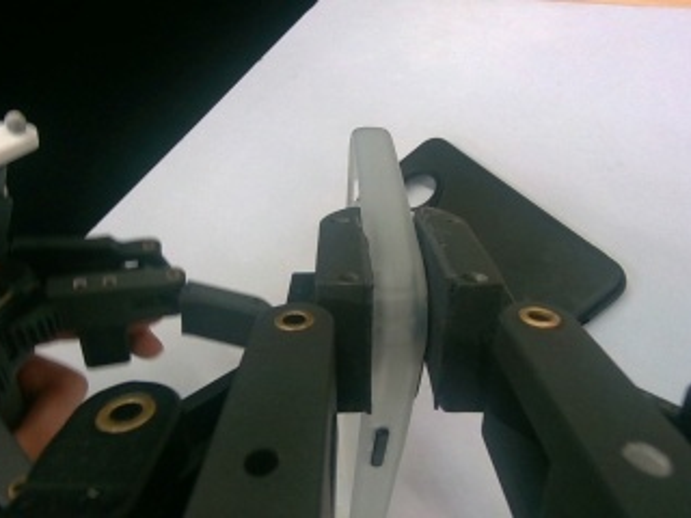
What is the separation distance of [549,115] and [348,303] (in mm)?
279

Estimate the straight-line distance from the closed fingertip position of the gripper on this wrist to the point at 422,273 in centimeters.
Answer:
2.0

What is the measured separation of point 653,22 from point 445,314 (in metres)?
0.335

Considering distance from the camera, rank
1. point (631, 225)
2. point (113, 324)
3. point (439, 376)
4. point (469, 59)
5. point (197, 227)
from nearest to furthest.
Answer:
1. point (439, 376)
2. point (113, 324)
3. point (631, 225)
4. point (469, 59)
5. point (197, 227)

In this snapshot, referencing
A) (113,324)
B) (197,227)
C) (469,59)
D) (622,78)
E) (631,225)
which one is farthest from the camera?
(197,227)

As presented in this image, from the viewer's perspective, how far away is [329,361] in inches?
2.60

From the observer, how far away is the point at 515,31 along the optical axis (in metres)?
0.361

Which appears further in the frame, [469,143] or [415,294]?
[469,143]

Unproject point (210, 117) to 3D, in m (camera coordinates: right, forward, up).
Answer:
(-0.147, 0.513, 0.154)

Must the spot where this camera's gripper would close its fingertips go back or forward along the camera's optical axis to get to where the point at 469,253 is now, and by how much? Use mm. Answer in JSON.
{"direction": "back", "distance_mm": 23}

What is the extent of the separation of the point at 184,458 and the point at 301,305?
2.9cm

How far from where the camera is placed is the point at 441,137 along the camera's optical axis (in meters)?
0.336

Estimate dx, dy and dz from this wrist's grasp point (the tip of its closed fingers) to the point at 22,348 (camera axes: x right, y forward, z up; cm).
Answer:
(-12.5, 5.4, -2.3)

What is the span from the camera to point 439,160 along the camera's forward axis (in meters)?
0.312

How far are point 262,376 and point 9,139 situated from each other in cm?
13.5

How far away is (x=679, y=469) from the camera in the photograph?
0.046 metres

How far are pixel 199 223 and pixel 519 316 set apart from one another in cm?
37.7

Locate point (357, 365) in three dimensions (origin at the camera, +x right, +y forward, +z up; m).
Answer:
(0.002, 0.082, -0.019)

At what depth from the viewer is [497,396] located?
7.7cm

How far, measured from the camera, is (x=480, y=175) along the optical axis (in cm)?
29.0

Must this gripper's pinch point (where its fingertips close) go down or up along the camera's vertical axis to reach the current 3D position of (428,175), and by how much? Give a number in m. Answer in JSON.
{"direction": "up", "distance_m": 0.064}

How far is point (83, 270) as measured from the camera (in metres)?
0.186

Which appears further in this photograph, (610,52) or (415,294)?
(610,52)

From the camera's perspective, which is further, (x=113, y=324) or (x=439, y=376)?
(x=113, y=324)

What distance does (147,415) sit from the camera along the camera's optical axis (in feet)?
0.196

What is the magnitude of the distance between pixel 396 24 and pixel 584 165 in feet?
0.844

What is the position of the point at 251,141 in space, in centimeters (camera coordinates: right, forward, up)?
(-8.9, 44.9, 11.2)
